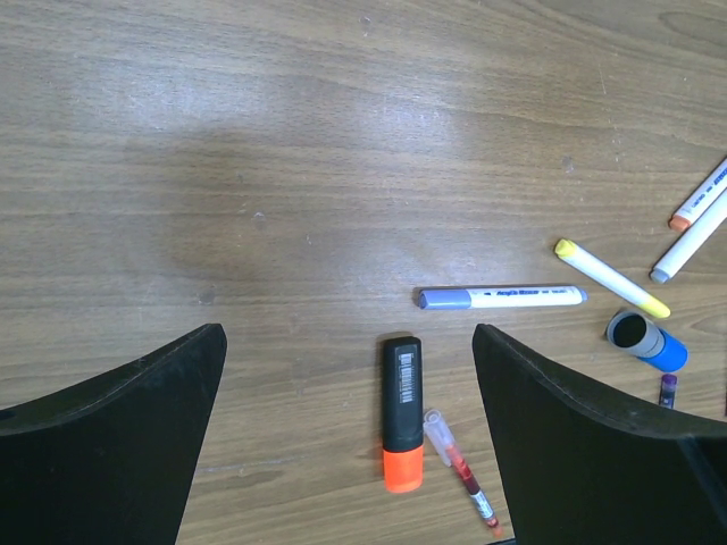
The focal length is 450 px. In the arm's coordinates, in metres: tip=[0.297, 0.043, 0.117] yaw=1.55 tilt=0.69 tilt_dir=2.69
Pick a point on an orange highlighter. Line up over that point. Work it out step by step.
Orange highlighter: pixel (402, 409)
Spot straight below the gripper: (293, 267)
Offset right in the picture ≈ 0.061 m
Offset up in the picture ≈ -0.094 m
Picture right, in the arm's axes = (cos(yaw), sin(yaw)) = (cos(1.55), sin(1.55)) = (0.021, 1.000)
Picture up, in the arm's axes = (-sin(yaw), cos(yaw)) = (-1.000, 0.021)
Move = offset right * picture right + offset up * picture up = 0.061 * (0.021, 1.000) + (-0.094) * (-1.000, 0.021) = (0.095, 0.059) m
Goal = tip + move = (0.297, 0.043) + (0.095, 0.059) = (0.392, 0.102) m
Length of the move = sqrt(0.095^2 + 0.059^2) = 0.112 m
Lined up already (within 0.02 m)? 0.112 >= 0.02, so no
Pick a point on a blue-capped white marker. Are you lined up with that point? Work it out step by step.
Blue-capped white marker: pixel (541, 295)
Spot straight below the gripper: (293, 267)
Offset right in the picture ≈ 0.161 m
Offset up in the picture ≈ -0.031 m
Picture right, in the arm's axes = (cos(yaw), sin(yaw)) = (cos(1.55), sin(1.55)) = (0.021, 1.000)
Picture up, in the arm's axes = (-sin(yaw), cos(yaw)) = (-1.000, 0.021)
Move = offset right * picture right + offset up * picture up = 0.161 * (0.021, 1.000) + (-0.031) * (-1.000, 0.021) = (0.034, 0.160) m
Goal = tip + move = (0.297, 0.043) + (0.034, 0.160) = (0.331, 0.203) m
Length of the move = sqrt(0.034^2 + 0.160^2) = 0.164 m
Lined up (within 0.02 m)? 0.164 >= 0.02, so no
